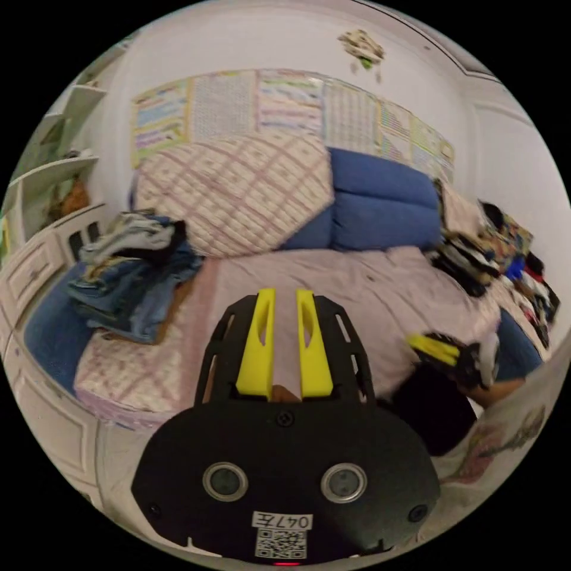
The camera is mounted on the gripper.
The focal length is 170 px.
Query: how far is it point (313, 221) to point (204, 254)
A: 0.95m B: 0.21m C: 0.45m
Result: A
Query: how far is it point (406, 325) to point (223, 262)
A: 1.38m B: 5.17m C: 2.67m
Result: A
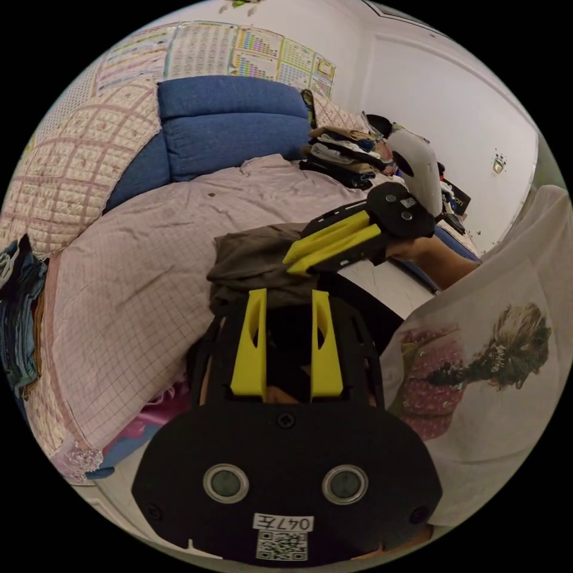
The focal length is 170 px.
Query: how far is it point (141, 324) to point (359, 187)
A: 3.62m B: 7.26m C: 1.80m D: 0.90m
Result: C
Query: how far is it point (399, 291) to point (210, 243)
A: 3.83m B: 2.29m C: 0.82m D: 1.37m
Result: B
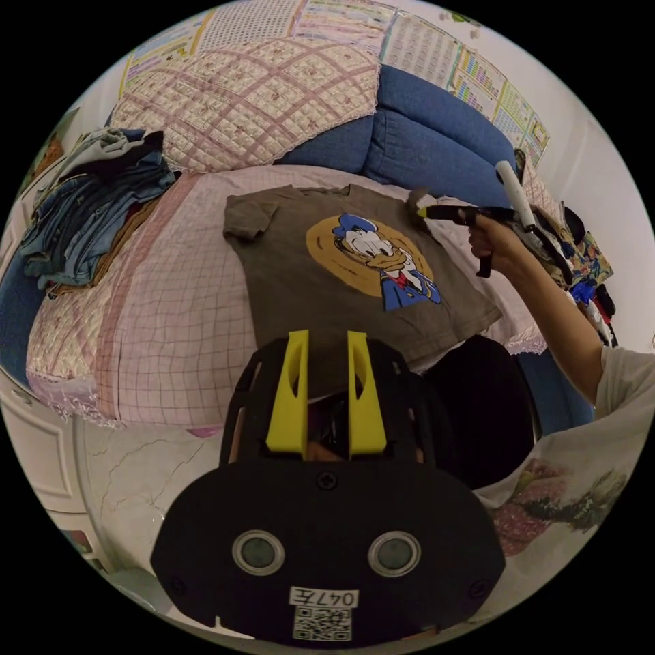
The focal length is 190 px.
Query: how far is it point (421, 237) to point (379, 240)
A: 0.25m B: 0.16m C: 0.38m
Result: A
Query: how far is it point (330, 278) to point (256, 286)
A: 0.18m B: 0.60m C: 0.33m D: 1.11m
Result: A
